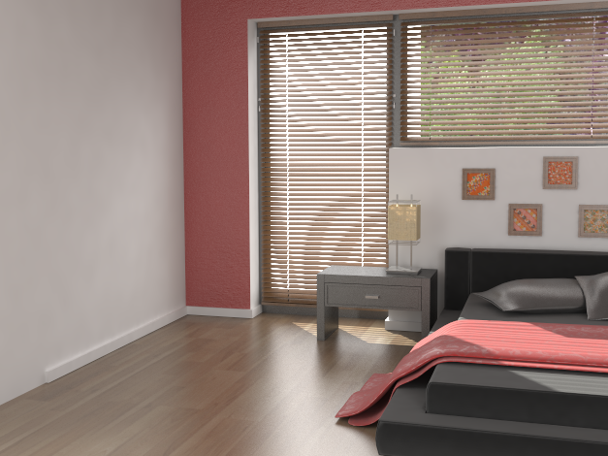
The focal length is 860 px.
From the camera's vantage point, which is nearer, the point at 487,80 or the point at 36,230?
the point at 36,230

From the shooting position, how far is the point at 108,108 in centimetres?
504

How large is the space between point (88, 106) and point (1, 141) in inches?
34.5

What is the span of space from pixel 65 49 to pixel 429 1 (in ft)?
7.86

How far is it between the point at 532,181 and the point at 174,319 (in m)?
2.57

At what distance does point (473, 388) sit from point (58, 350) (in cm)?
231

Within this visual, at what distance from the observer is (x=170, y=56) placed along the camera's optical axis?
5.89 metres

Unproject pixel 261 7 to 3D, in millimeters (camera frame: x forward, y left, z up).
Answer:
(5902, 295, 1521)

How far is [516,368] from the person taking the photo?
3630 millimetres

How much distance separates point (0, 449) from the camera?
3468 millimetres

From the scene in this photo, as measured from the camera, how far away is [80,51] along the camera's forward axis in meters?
4.70

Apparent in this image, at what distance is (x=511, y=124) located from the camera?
5786 millimetres

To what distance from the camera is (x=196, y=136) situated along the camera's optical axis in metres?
6.12

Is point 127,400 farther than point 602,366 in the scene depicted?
Yes

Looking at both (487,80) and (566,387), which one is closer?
(566,387)

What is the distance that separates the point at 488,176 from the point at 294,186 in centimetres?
141

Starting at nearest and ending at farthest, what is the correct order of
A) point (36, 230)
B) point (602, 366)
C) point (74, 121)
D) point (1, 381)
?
point (602, 366), point (1, 381), point (36, 230), point (74, 121)

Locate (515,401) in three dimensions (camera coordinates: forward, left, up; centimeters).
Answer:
(333, -80, -65)

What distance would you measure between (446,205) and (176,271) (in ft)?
6.35

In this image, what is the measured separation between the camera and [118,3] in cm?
514

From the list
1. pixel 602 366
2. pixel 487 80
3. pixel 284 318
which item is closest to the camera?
pixel 602 366

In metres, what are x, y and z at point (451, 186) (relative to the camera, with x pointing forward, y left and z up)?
(5.59, -0.94, 0.26)

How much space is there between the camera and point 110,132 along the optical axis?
507 cm
